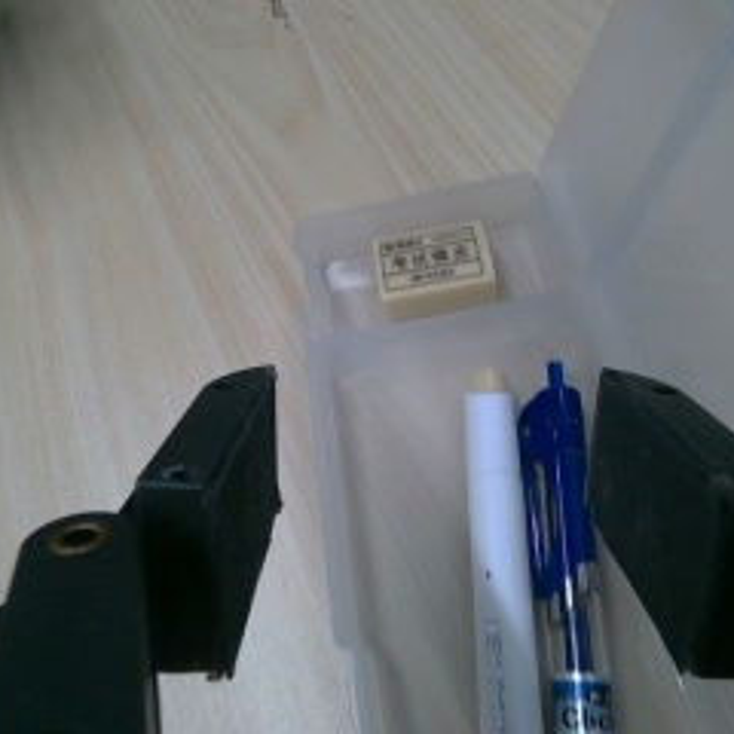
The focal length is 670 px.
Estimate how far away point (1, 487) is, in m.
0.190
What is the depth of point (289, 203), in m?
0.225
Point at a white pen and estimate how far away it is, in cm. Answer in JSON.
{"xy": [496, 527], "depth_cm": 15.1}
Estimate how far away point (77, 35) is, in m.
0.294
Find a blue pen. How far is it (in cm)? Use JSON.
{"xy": [552, 420], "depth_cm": 16.2}
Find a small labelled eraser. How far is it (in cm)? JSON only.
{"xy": [435, 273], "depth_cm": 18.6}
